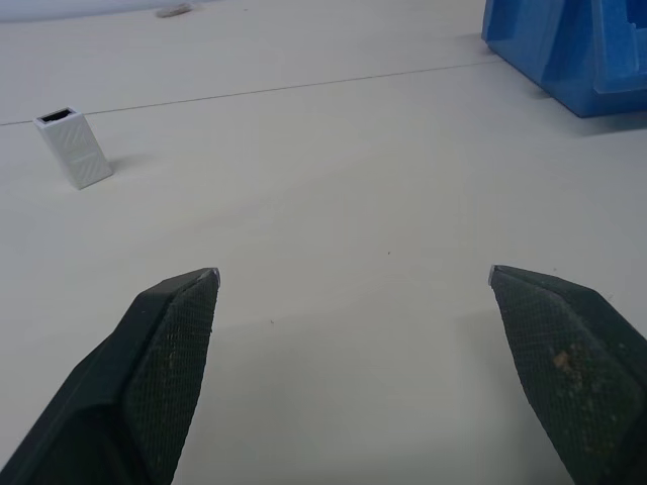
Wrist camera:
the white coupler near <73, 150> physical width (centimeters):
2.1
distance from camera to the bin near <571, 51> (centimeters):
20.7
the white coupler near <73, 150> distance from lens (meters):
0.196
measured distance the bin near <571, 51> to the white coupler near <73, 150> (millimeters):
261
